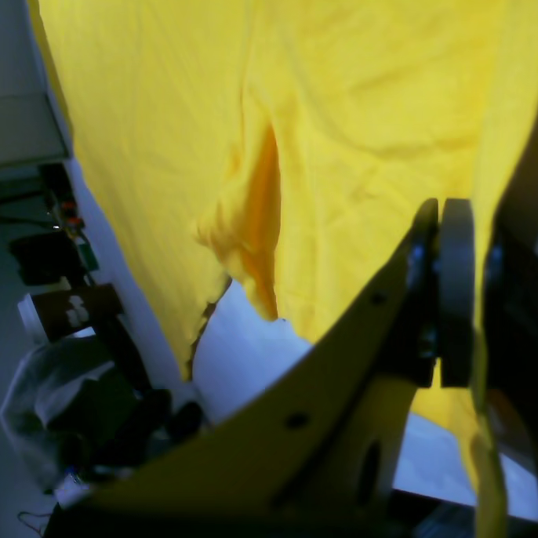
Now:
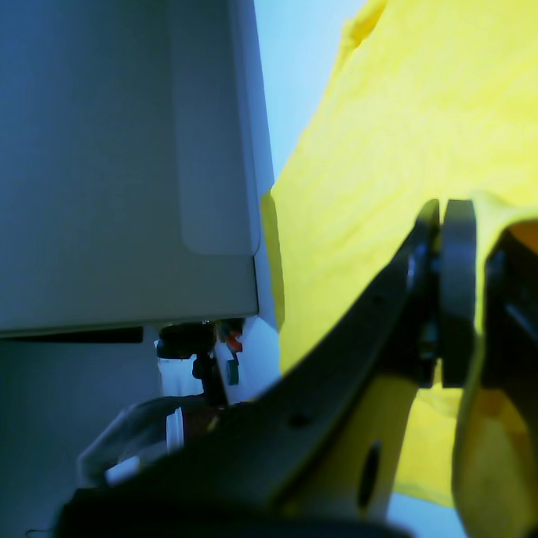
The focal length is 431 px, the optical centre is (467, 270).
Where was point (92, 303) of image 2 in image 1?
out of view
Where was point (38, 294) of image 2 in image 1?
out of view
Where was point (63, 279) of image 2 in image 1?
out of view
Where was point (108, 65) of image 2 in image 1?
out of view
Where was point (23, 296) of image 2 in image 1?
out of view
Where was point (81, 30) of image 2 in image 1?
out of view
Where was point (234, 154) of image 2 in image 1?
out of view
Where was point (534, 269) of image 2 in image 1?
on the gripper
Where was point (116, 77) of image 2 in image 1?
out of view
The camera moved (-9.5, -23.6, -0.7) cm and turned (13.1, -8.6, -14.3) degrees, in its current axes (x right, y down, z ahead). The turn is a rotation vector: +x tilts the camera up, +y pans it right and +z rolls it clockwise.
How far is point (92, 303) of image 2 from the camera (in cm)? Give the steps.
Match in image 1: out of view, so can't triangulate
Depth ~ 60.6 cm
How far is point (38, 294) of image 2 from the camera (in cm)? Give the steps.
Match in image 1: out of view, so can't triangulate
Depth ~ 56.9 cm
